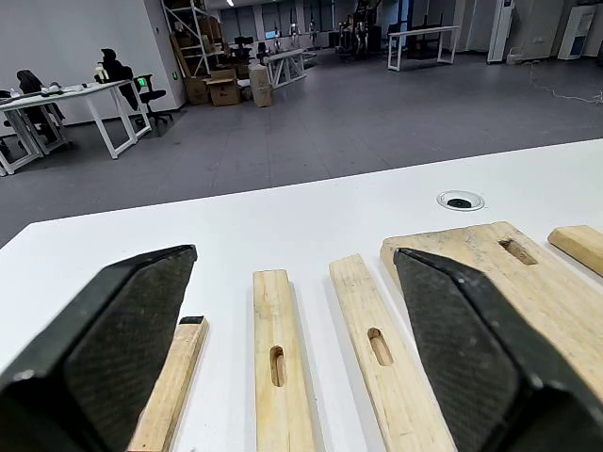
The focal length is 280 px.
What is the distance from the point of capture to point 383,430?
176 mm

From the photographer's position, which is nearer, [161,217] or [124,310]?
[124,310]

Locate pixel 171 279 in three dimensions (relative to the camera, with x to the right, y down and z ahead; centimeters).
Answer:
(-3.9, 1.1, 8.3)

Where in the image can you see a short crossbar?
[167, 390]

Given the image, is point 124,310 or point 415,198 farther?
point 415,198

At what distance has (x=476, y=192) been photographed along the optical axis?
432 mm

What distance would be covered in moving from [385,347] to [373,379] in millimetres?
31

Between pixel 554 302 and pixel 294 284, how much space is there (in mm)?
227

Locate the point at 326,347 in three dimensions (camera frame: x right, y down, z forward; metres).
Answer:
(0.020, 0.092, 0.248)

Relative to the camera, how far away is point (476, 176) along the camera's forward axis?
470mm

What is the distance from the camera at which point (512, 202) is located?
39.7 cm

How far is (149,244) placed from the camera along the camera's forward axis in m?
0.423

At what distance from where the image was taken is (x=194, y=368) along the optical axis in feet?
0.804

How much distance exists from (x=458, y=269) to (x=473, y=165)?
1.727 feet

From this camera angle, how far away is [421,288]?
0.080 m

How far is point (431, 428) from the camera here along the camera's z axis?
0.560 feet

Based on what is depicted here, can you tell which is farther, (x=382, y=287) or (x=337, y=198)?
(x=337, y=198)

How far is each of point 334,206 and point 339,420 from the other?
30.6cm
